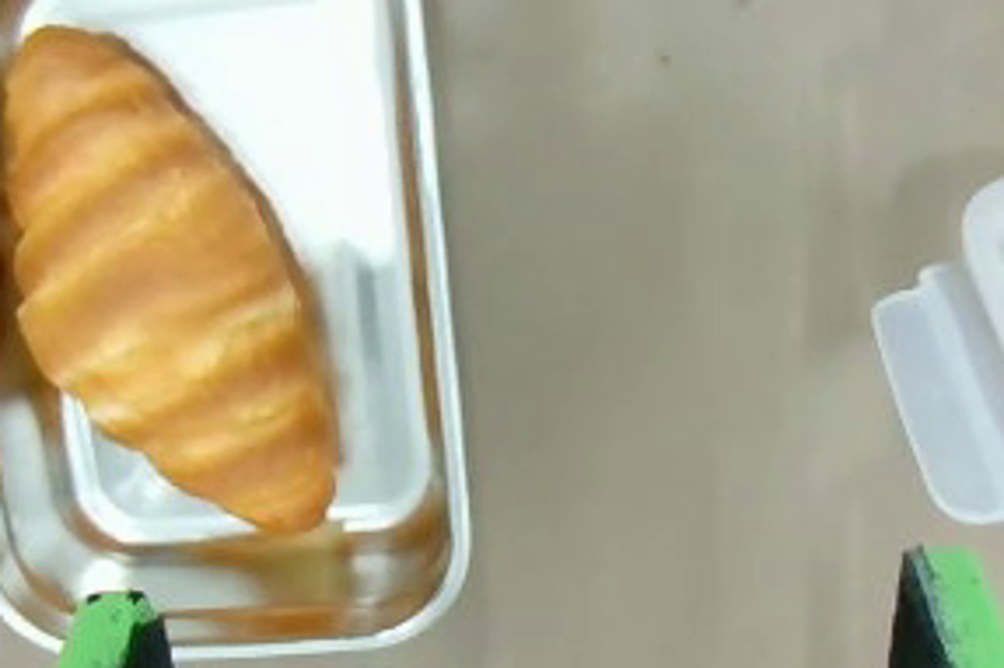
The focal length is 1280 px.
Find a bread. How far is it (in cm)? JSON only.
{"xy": [169, 313], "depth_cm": 29.5}
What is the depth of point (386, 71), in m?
0.32
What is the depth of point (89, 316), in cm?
29.4
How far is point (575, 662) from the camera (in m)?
0.36
